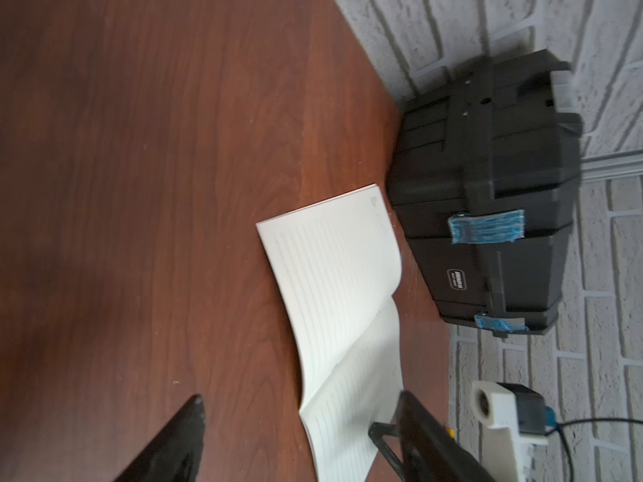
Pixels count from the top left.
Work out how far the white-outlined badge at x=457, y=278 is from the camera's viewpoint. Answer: 43.7 centimeters
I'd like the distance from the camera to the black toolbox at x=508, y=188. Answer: 28.6 centimeters
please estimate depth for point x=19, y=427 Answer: 8.3 centimeters
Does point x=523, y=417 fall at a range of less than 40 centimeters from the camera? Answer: yes
